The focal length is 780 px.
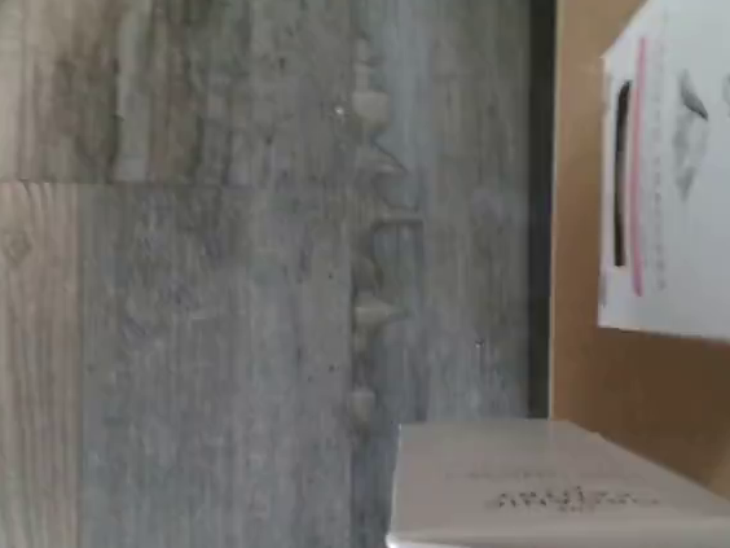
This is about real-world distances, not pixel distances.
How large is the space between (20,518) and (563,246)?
311 mm

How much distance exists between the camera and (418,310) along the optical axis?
41.3 cm

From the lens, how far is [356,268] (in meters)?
0.415

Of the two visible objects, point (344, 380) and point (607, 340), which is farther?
point (344, 380)

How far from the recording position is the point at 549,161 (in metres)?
0.414

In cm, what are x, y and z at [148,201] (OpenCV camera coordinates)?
(-11.5, -3.8, 41.8)

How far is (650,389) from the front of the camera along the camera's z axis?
13.29 inches

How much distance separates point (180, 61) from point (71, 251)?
4.56 inches

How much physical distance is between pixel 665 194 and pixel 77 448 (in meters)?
0.319

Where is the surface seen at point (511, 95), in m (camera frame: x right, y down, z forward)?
(0.078, -0.095, 0.416)

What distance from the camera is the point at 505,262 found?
0.413 m

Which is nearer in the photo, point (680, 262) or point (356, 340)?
point (680, 262)

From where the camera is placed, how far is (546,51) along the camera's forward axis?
0.416 metres

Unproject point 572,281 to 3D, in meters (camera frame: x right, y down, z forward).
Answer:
(0.092, 0.003, 0.343)

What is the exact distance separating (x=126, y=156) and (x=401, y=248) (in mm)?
154

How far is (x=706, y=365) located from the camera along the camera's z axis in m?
0.336

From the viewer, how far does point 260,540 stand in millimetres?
410

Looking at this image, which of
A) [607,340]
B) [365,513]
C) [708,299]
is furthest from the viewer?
[365,513]

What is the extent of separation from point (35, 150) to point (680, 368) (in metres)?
0.339

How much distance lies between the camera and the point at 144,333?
41.5 cm

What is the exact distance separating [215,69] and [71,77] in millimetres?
76

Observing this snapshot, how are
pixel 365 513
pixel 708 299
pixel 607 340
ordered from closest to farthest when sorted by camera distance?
pixel 708 299 → pixel 607 340 → pixel 365 513

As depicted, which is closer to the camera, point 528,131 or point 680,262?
point 680,262
